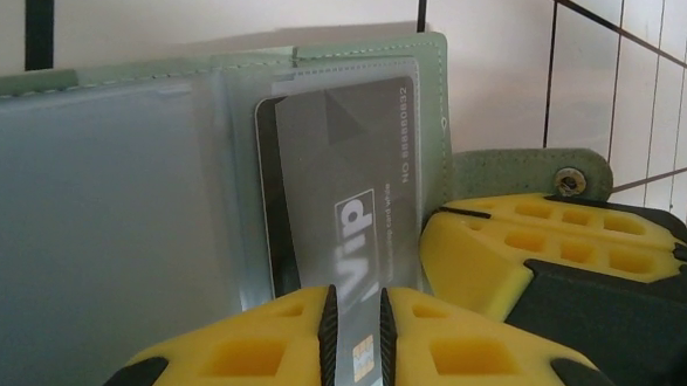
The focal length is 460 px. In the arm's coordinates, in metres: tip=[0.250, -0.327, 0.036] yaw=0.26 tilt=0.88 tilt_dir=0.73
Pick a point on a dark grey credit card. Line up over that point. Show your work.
Dark grey credit card: pixel (337, 153)
Spot straight below the gripper: (301, 282)
Offset right in the image ~ 0.012 m
Offset up in the image ~ 0.029 m
Image right, in the arm's axes = (cos(yaw), sin(yaw)) = (cos(0.26), sin(0.26)) = (0.966, 0.257)
Image up, in the arm's axes = (-sin(yaw), cos(yaw)) = (-0.257, 0.966)
Move = offset right * image right + offset up * image up = 0.012 * (0.966, 0.257) + 0.029 * (-0.257, 0.966) = (0.004, 0.031) m
New position = tip + move = (0.250, -0.327) + (0.004, 0.031) = (0.254, -0.296) m
Length of the move = sqrt(0.004**2 + 0.031**2) = 0.031 m
Lined up already (within 0.02 m)? 0.031 >= 0.02, so no
